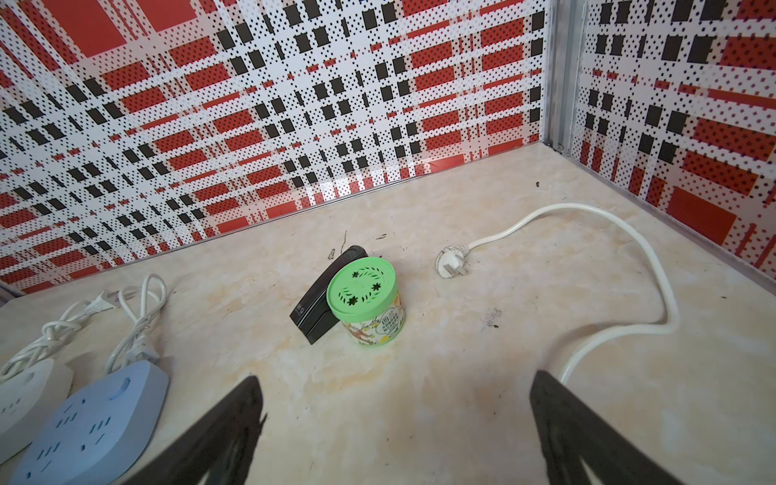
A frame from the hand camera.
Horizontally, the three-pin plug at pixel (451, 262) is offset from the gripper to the right.
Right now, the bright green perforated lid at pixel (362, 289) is 0.16 meters from the gripper tips.
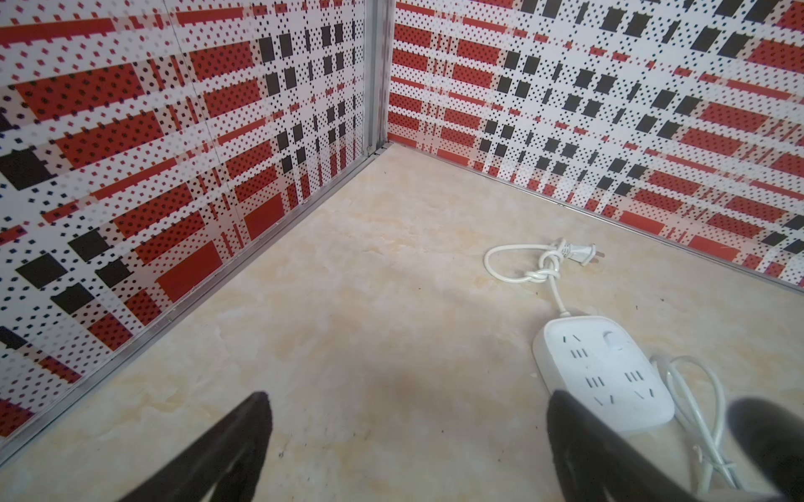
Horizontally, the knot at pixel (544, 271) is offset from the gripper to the right.
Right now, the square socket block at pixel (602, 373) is 0.25 meters from the gripper tips.
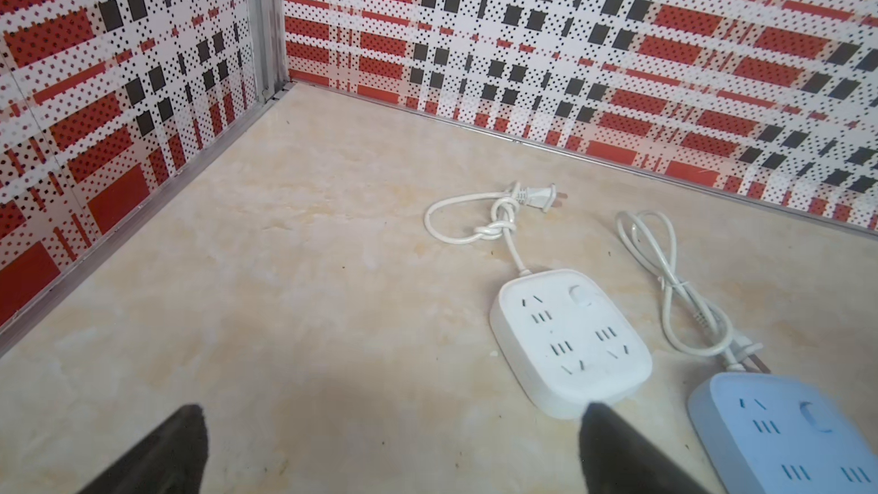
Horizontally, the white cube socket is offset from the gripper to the right.
